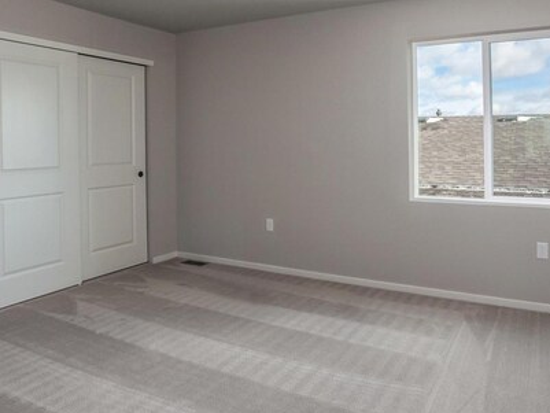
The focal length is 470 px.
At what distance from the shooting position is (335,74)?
420 centimetres

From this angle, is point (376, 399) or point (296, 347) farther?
point (296, 347)

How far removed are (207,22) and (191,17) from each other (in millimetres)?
234

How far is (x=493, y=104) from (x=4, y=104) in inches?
152

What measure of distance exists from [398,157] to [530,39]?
1.38 meters

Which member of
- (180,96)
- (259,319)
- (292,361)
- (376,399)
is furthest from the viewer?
(180,96)

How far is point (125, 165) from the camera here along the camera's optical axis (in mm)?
5021

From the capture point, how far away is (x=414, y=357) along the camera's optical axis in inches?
109

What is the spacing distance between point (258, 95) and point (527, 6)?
258 cm

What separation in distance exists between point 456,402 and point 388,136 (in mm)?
2332

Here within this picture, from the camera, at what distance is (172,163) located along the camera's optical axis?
5.46 m

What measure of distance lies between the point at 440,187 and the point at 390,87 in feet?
3.19

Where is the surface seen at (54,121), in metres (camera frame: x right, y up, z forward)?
(-1.88, 0.74, 4.31)

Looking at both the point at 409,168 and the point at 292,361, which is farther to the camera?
the point at 409,168

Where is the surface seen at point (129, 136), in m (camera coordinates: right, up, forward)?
(-1.47, 0.73, 5.03)

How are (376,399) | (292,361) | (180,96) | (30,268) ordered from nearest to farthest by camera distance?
(376,399) < (292,361) < (30,268) < (180,96)

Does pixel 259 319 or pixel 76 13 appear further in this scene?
pixel 76 13

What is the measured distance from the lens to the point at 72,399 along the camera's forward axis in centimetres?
254

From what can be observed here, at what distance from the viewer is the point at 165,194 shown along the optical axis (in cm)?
542

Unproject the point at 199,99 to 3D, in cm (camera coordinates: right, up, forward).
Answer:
(-80, 118, 522)

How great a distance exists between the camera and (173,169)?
18.0 ft

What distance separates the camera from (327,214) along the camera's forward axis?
4401 mm

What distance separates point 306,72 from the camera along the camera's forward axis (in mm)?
4382
